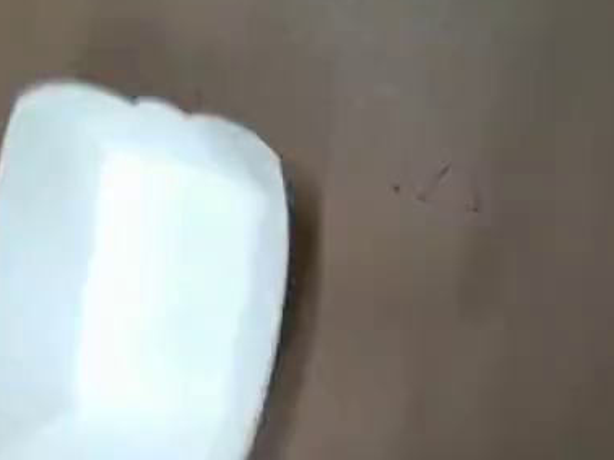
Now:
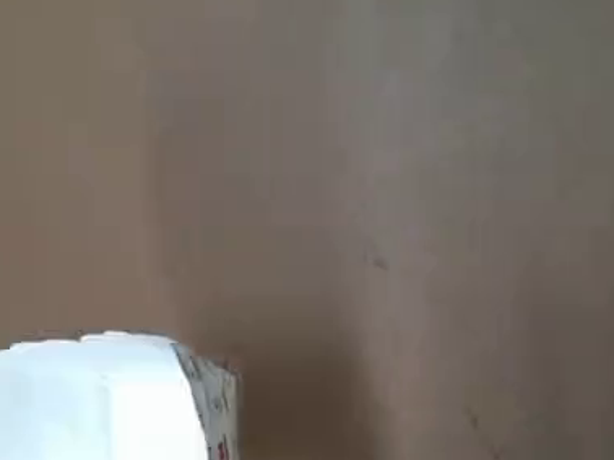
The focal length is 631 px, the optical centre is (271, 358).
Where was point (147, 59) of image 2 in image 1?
out of view
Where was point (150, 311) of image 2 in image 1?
out of view
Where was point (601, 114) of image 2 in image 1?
out of view
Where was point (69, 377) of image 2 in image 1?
out of view
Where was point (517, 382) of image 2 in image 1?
out of view
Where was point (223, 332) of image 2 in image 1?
out of view
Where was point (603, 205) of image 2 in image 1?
out of view
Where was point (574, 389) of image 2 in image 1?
out of view
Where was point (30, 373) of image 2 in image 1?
out of view
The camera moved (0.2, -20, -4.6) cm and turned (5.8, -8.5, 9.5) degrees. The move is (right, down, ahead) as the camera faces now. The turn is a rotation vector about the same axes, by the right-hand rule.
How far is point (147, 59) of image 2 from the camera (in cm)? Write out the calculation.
Match in image 1: out of view, so can't triangulate
Estimated depth: about 25.5 cm
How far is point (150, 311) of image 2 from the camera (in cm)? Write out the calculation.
Match in image 1: out of view, so can't triangulate
Estimated depth: about 27.7 cm
